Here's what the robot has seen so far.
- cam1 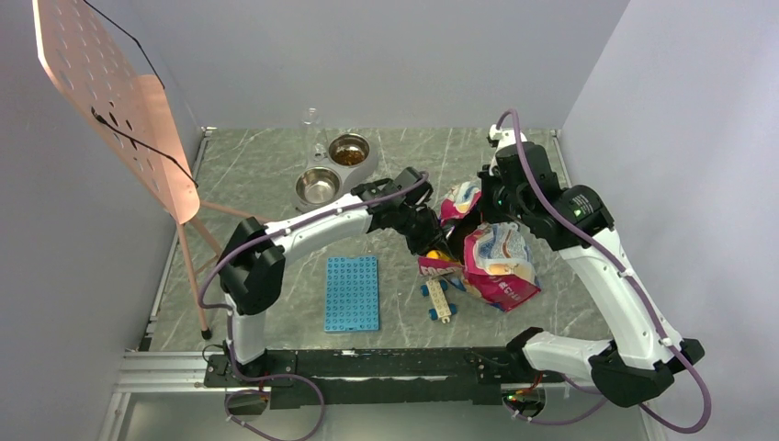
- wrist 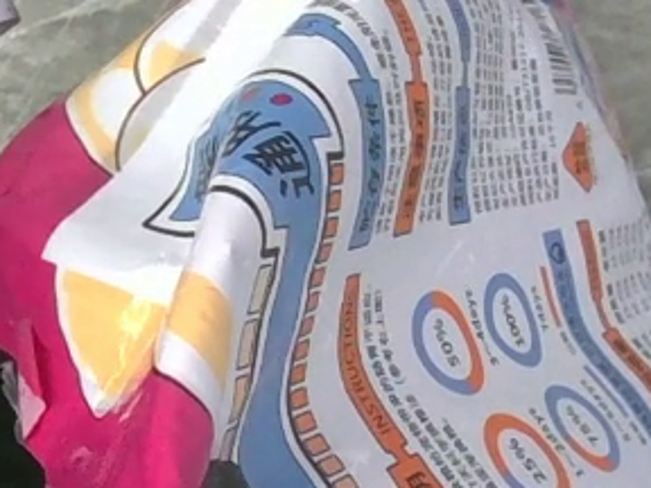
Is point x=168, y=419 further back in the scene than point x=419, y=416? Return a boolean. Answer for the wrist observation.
False

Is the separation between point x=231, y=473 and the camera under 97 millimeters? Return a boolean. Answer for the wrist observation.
False

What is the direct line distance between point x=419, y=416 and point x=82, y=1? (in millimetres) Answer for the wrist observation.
312 millimeters.

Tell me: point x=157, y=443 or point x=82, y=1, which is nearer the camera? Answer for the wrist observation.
Point x=157, y=443.

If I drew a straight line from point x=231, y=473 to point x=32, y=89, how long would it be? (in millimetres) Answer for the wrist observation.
359 millimeters.

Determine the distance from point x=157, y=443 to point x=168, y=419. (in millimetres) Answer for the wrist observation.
4 millimeters.

